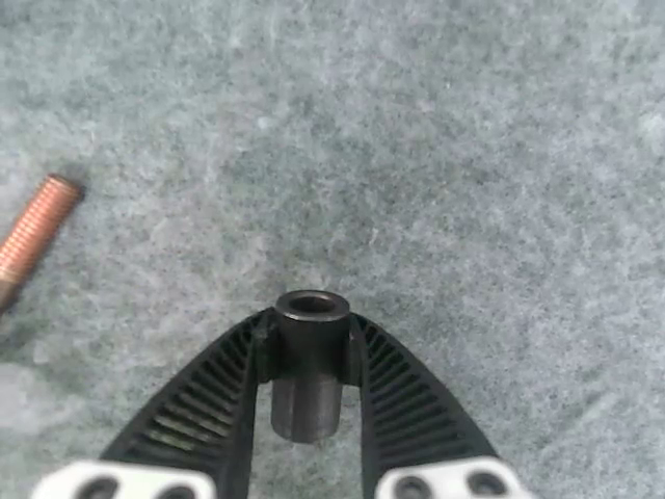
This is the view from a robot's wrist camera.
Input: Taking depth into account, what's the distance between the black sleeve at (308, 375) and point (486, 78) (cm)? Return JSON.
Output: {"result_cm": 9.7}
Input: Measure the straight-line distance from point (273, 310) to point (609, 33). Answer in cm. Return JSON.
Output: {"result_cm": 12.5}
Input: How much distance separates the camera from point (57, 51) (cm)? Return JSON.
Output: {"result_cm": 12.8}
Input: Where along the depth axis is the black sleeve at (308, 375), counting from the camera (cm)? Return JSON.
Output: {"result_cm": 11.6}
